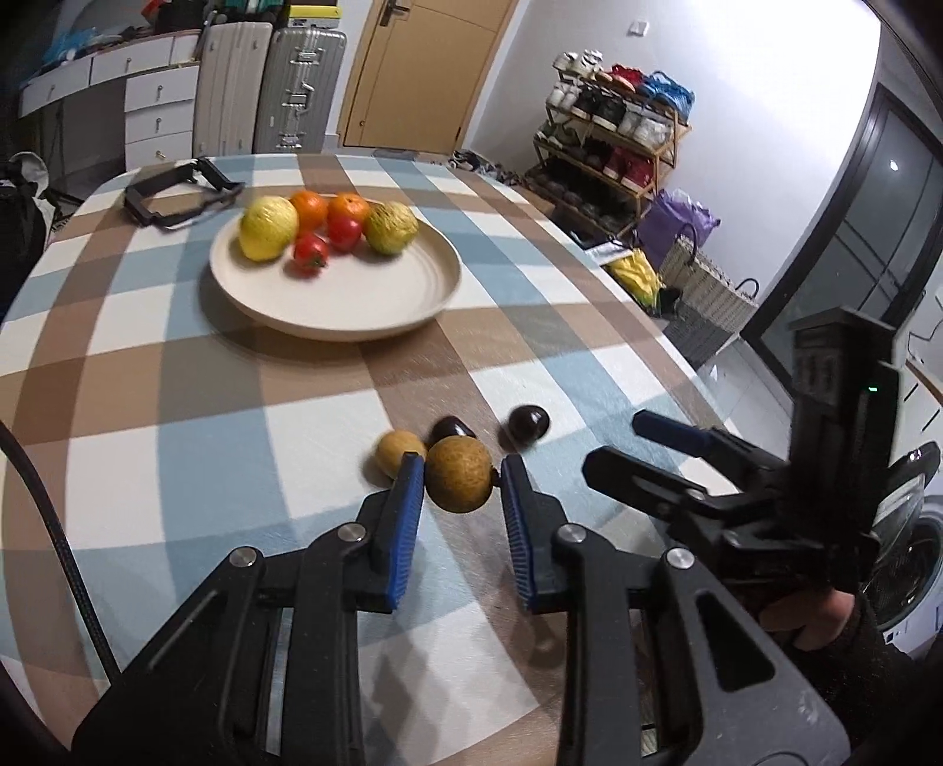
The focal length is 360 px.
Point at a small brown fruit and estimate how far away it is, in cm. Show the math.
Pixel: (460, 461)
Opposite edges: (458, 435), (458, 512)
Apparent size = 512 - 435 = 77 px
Real size: about 2.7 cm
Distance from the camera = focal length * real size / apparent size = 360 * 2.7 / 77 = 12.6 cm
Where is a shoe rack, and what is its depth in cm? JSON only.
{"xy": [666, 155], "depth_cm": 121.3}
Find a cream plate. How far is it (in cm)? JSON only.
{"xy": [368, 296], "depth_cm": 25.7}
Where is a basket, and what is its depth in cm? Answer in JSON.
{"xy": [715, 309], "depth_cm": 90.5}
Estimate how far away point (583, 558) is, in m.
0.067
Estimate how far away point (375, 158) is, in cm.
50.6
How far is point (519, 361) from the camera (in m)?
0.267
